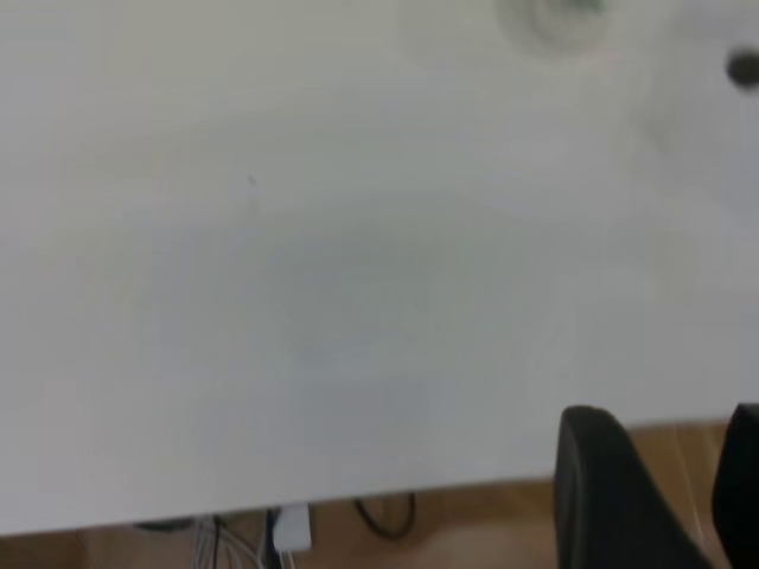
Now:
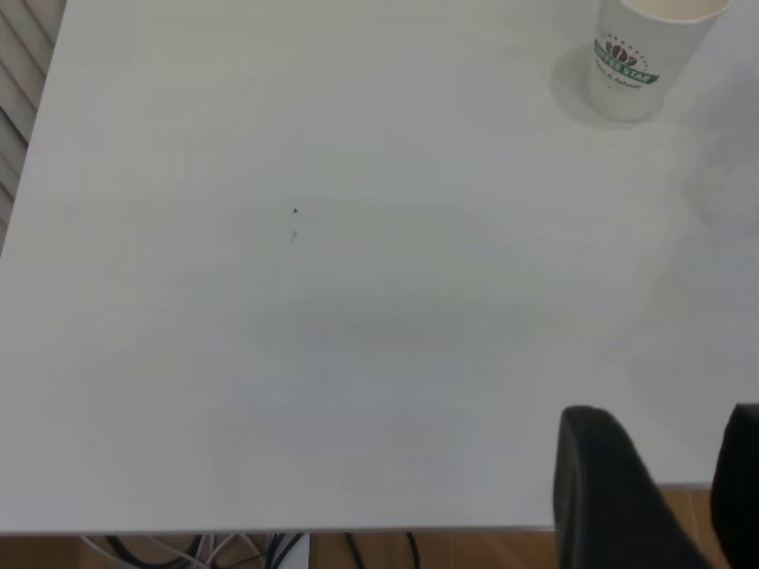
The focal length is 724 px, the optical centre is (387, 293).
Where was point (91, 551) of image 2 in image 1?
hidden
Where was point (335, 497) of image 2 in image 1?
[325, 470]
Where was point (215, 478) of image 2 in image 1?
[206, 467]
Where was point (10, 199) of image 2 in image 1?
out of view
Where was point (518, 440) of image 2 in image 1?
[495, 390]
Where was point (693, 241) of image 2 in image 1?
[644, 170]
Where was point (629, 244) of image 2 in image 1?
[582, 181]
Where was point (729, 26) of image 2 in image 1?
out of view
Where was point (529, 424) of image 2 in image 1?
[504, 374]
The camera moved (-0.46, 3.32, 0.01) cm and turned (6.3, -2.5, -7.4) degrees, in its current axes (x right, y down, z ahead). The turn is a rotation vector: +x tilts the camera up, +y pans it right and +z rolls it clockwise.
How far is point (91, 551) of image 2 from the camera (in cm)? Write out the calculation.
In image 1: hidden, so can't triangulate
Estimated depth ≈ 119.8 cm
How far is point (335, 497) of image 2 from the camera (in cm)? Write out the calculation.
In image 1: (325, 470)
Lens distortion: small
Without the rotation = (325, 470) rotated by (-6.3, 2.5, 7.4) degrees = (327, 548)
Shift in y = 548 - 497 = 51 px
Pixels from centre = 548 - 293 = 255 px
Depth = (focal length × move down - pixels from centre × move ahead) / shift = (724 × 3.32 - 255 × 0.01) / 51 = (2403.68 - 2.55) / 51 = 2401.13 / 51 = 47.1 cm
